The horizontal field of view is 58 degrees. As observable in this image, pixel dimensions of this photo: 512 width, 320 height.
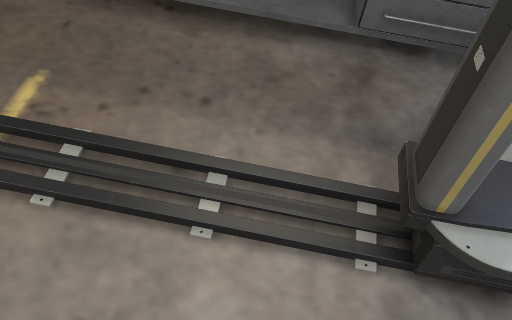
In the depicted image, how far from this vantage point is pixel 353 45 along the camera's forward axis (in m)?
1.96

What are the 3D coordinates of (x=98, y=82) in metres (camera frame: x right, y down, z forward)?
(-0.563, -0.277, 1.664)

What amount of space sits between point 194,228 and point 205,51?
0.82 m

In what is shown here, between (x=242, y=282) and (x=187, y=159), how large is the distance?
418 mm

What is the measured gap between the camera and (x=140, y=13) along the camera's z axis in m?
1.96

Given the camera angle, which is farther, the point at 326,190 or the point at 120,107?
the point at 120,107

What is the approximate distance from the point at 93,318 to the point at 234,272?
365 mm

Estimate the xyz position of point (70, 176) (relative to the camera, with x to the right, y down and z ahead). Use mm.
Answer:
(-554, 49, 1390)

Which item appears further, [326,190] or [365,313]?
[326,190]

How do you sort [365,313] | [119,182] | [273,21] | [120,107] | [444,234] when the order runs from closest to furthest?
[444,234] → [365,313] → [119,182] → [120,107] → [273,21]

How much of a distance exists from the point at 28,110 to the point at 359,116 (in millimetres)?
1138

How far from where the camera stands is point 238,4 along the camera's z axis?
178.6 cm

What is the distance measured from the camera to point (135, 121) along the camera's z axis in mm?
1559

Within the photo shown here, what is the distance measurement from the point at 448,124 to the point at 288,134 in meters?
0.67

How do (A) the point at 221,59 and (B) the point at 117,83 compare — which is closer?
(B) the point at 117,83

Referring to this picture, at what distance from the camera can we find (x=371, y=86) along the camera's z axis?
1798 millimetres

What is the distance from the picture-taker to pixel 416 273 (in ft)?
4.11

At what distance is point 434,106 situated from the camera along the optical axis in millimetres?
1759

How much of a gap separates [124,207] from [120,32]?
2.869 feet

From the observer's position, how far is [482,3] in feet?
5.25

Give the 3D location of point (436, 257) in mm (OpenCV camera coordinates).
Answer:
(446, 241, 1149)

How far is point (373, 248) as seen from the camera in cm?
128.6

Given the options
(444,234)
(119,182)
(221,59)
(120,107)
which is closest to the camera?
(444,234)
